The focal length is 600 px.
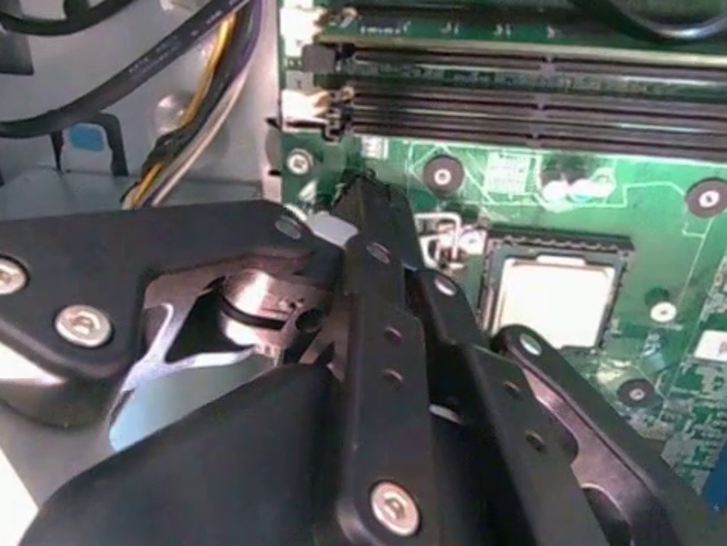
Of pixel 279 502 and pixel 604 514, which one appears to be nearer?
pixel 279 502

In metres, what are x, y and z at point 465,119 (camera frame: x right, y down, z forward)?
(0.028, -0.043, 0.168)

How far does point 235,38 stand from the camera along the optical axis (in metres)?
0.16

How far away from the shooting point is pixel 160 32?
0.595 ft

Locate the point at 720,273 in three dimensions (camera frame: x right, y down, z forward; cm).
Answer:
(10.9, 0.0, 19.0)

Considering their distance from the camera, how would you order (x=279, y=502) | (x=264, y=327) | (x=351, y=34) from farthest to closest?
(x=351, y=34) > (x=264, y=327) > (x=279, y=502)

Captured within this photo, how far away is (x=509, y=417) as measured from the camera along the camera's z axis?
90 millimetres

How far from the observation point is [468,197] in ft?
0.61

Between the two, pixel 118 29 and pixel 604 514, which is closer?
pixel 604 514

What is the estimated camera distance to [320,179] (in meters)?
0.19

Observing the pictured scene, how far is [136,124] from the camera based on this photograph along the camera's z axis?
197 mm

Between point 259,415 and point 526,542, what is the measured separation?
35 mm

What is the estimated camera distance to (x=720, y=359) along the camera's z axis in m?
0.21

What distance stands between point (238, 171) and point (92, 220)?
11.8 cm

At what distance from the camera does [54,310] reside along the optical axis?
68mm

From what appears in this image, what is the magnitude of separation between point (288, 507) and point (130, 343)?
0.03m

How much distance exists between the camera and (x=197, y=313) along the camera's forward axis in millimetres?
111

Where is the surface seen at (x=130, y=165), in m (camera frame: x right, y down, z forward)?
(-0.081, -0.037, 0.204)

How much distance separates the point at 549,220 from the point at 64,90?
163 mm

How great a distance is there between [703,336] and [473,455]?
0.15m

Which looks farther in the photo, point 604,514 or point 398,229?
point 398,229

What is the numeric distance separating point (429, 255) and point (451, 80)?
0.05 meters

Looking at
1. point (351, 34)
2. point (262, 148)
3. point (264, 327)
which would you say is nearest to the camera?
point (264, 327)
